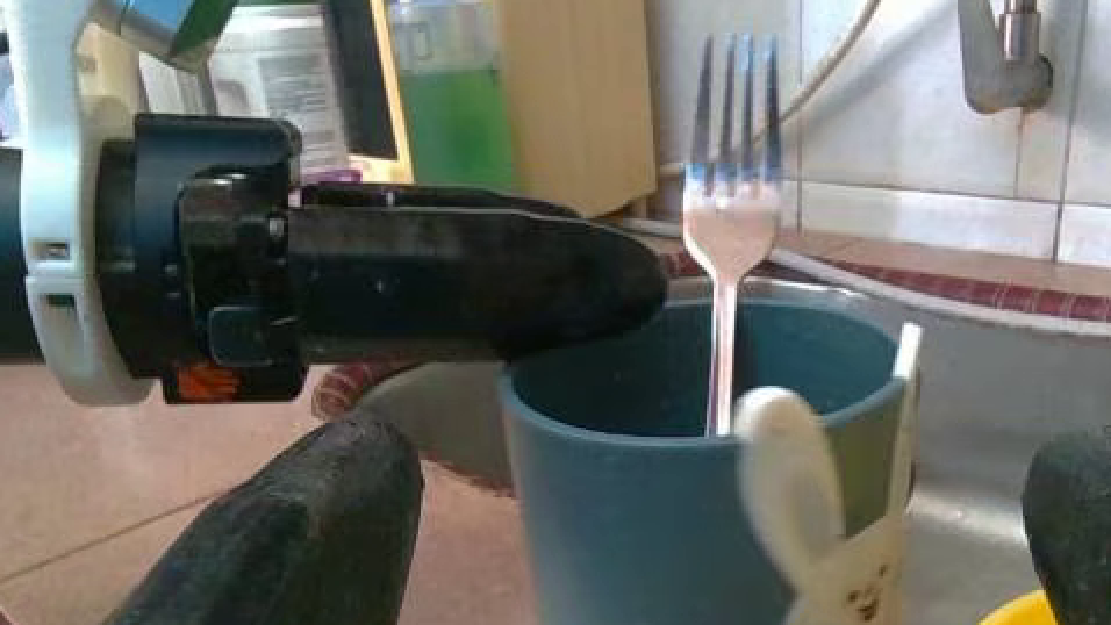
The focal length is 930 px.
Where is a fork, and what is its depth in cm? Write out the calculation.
Location: (730, 207)
Edges: (684, 234), (777, 234)
Size in the image = 777 - 684 = 93 px
True size ≈ 2.2 cm
Depth = focal length · true size / size in the image = 930 · 2.2 / 93 = 22.0 cm
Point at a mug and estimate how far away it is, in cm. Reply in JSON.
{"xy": [719, 575], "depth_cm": 16.3}
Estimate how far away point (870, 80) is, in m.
0.637
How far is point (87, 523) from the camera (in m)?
0.349
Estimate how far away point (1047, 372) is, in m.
0.522
